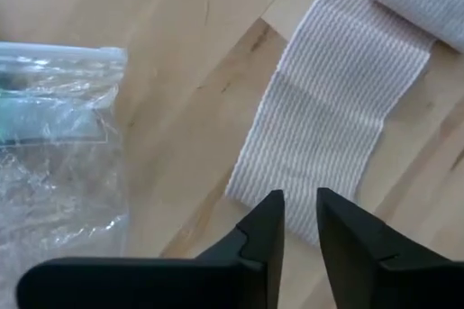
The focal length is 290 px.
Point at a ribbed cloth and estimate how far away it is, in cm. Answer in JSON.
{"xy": [327, 129], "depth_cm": 18.0}
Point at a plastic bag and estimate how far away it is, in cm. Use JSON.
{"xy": [43, 120], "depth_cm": 14.6}
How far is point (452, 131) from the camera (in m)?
0.191
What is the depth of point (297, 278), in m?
0.179
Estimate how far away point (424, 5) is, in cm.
17.8
